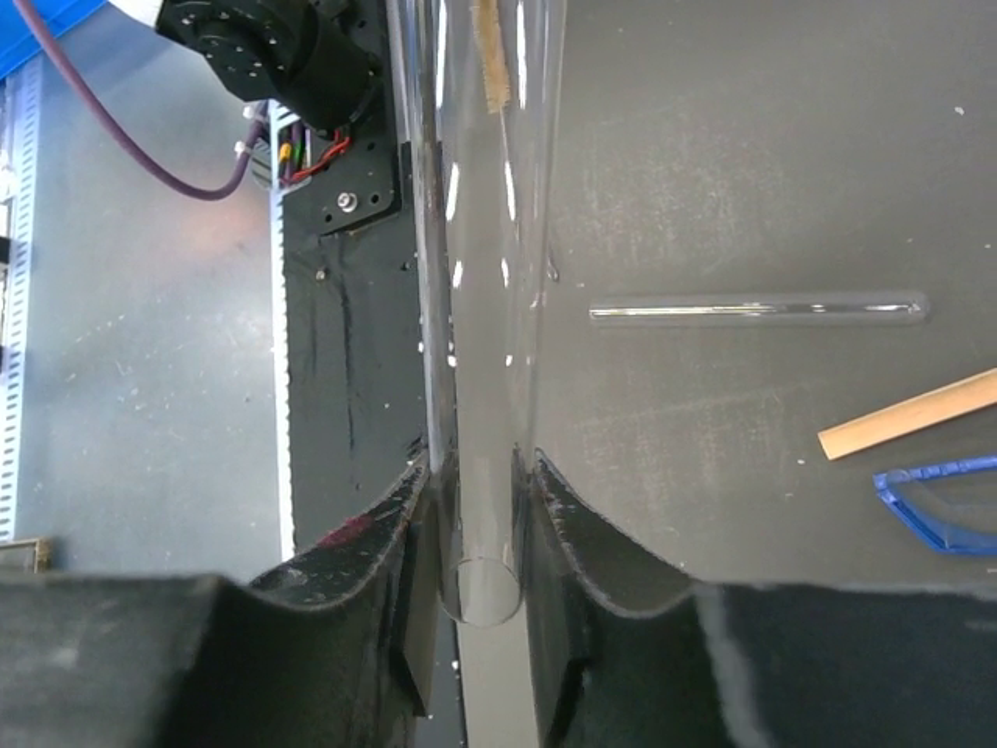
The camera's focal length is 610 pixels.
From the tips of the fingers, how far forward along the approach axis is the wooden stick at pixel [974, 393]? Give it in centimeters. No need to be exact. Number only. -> 7
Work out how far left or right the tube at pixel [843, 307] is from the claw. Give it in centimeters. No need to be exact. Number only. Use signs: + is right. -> +16
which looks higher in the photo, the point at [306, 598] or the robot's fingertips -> the robot's fingertips
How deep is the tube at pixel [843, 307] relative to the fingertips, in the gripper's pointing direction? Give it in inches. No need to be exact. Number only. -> 5
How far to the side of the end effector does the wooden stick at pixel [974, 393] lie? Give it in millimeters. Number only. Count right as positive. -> +192
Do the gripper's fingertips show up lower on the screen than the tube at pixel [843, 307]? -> yes
